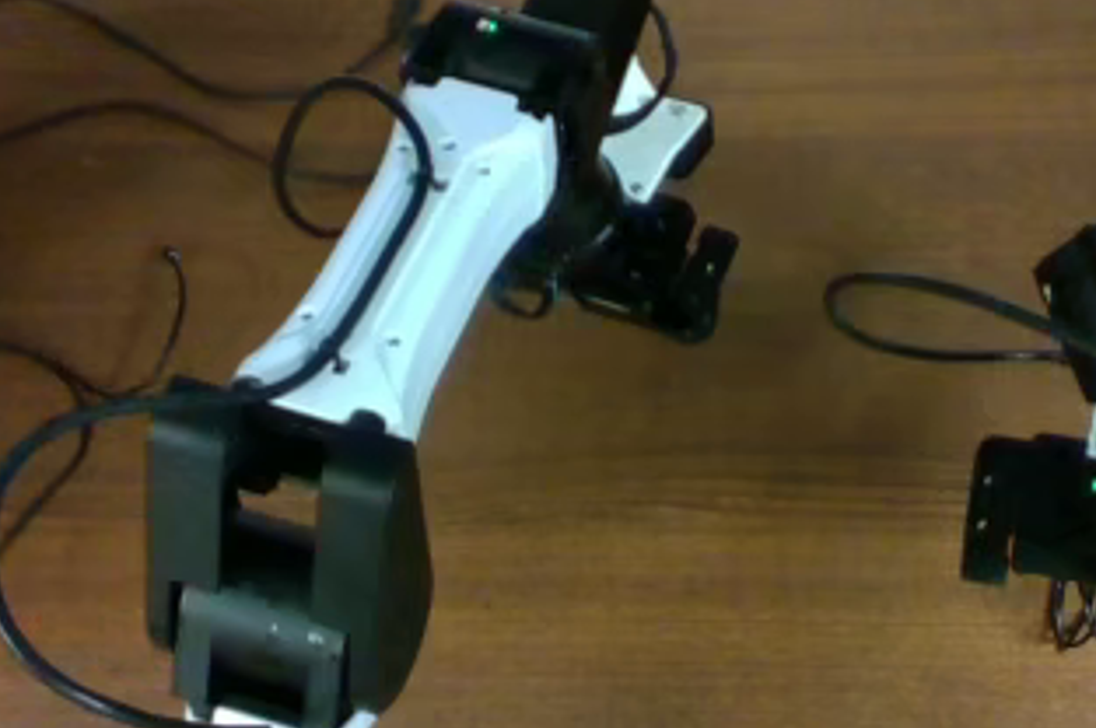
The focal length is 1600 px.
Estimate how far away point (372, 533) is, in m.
0.55
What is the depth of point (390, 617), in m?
0.58
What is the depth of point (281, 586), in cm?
58.5
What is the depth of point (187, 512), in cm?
56.5
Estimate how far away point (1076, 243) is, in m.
0.63
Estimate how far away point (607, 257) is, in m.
0.82
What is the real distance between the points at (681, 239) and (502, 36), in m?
0.19
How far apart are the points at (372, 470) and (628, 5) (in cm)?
33.1
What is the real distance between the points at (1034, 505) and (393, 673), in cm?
29.2
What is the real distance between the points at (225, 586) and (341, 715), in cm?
6.4
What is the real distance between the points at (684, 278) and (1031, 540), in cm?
24.4
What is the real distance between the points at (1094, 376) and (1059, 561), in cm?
10.4
